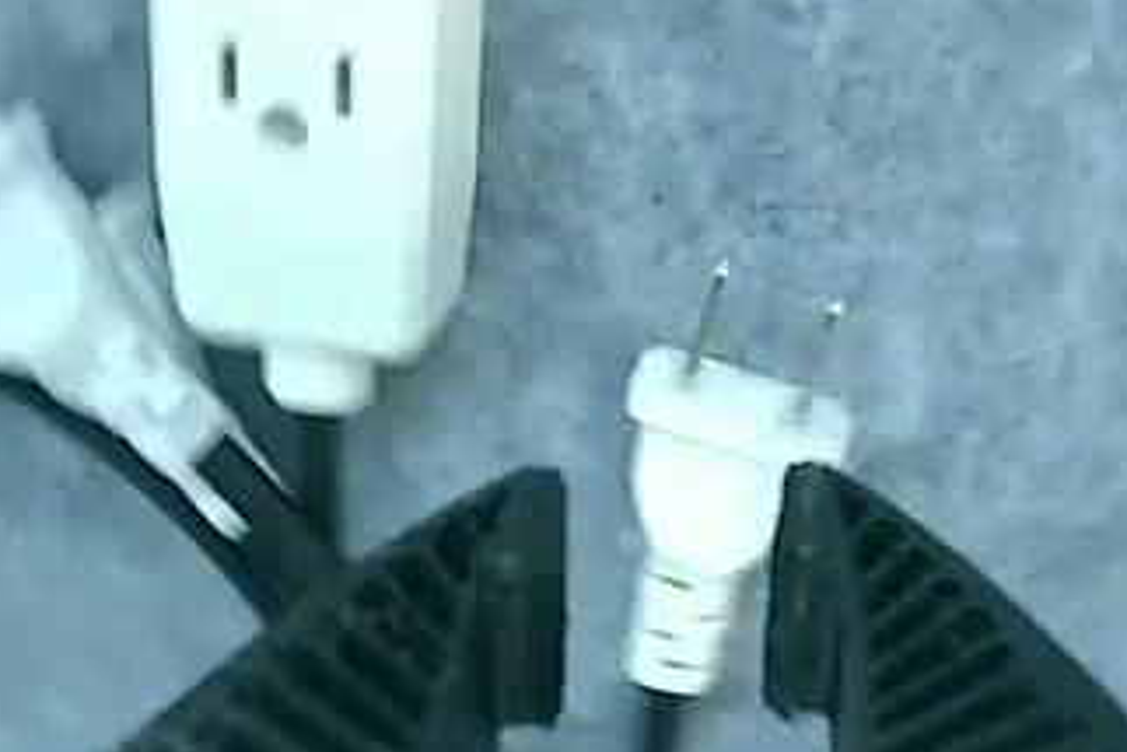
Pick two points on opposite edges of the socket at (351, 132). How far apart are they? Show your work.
Physical span ≈ 3.2 cm
Edges: (155, 132), (481, 132)
Span in the image = 481 - 155 = 326 px
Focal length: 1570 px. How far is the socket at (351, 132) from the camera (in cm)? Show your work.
Distance = focal length * physical span / span in the image = 1570 * 3.2 / 326 = 15.4 cm
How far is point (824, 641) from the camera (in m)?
0.12
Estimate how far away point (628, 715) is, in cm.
19.1
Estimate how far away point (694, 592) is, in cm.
17.7
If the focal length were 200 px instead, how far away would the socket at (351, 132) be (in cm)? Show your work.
Distance = focal length * physical span / span in the image = 200 * 3.2 / 326 = 2.0 cm
